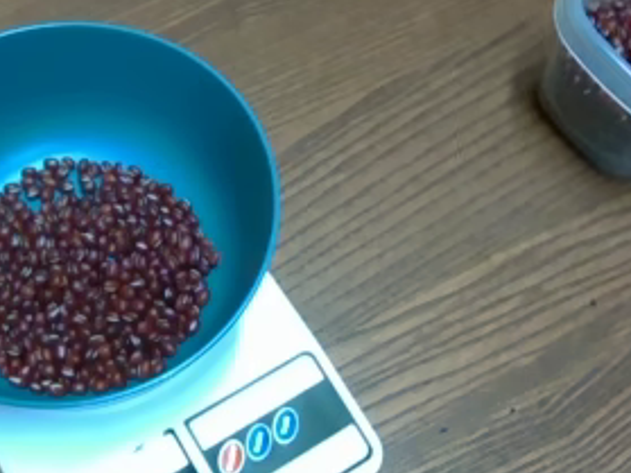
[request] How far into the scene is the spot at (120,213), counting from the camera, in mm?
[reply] 333mm
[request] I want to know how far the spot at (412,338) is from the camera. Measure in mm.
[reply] 381mm
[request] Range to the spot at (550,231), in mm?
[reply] 424mm
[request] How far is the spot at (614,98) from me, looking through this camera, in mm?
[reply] 390mm
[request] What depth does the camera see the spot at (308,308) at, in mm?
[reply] 377mm
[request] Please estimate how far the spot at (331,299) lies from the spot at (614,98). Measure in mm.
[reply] 165mm
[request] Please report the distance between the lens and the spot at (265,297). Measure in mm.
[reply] 352mm
